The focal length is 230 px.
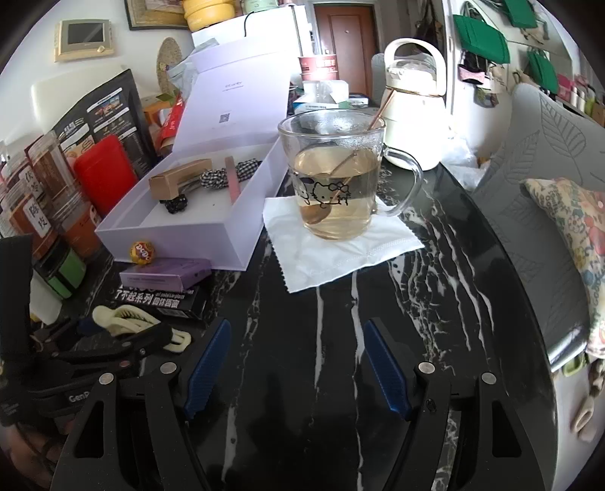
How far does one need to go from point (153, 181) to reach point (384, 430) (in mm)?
369

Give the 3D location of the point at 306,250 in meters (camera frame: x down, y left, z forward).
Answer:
(-0.006, -0.008, 0.216)

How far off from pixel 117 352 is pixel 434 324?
0.22 m

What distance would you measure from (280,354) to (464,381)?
0.402 feet

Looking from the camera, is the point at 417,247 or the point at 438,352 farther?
the point at 417,247

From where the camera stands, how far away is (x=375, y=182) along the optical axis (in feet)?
0.58

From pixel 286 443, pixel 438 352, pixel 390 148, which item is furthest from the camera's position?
pixel 390 148

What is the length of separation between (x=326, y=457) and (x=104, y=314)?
8.71 inches

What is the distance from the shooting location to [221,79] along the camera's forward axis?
348 millimetres

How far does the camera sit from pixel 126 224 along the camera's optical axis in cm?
27.5

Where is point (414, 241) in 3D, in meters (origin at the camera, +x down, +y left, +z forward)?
(-0.016, -0.114, 0.206)

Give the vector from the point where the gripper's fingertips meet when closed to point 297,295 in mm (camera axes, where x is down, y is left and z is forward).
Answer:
(-6, 1, 60)

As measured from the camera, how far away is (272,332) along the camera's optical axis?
169mm

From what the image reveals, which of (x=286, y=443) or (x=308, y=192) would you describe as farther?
(x=308, y=192)

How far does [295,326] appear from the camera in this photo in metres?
0.17

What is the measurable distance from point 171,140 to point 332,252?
39.2 centimetres

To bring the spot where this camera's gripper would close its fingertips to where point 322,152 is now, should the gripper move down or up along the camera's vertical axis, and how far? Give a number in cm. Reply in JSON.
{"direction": "up", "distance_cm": 10.9}

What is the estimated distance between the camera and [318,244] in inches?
8.64

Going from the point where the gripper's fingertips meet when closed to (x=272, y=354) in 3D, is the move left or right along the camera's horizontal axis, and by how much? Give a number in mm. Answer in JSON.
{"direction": "left", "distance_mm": 19}

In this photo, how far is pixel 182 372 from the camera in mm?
71

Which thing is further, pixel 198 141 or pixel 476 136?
pixel 476 136

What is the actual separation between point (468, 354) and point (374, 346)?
0.10 metres

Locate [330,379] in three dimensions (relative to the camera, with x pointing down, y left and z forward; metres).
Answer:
(0.081, -0.022, 0.139)

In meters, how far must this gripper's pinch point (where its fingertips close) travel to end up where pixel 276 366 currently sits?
0.05

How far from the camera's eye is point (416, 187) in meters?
0.16

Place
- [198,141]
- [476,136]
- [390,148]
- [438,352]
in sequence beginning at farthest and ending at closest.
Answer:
1. [476,136]
2. [198,141]
3. [390,148]
4. [438,352]

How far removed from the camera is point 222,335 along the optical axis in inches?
4.02
